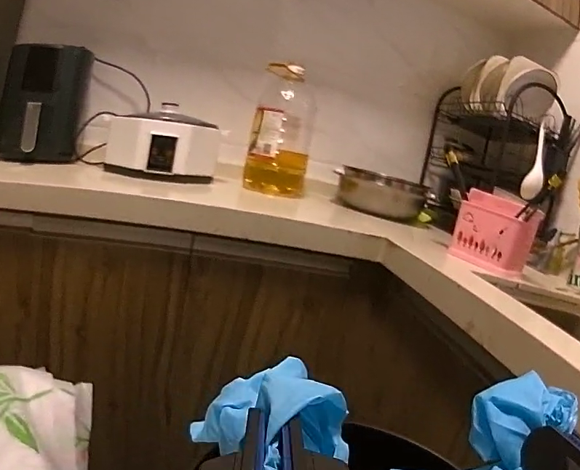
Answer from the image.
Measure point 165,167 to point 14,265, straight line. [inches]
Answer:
about 15.1 in
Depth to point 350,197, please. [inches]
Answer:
about 46.6 in
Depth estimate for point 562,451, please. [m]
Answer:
about 0.115 m
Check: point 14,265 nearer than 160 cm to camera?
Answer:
yes
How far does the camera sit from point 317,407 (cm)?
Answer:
about 12.1 cm
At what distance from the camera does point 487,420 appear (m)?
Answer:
about 0.145 m
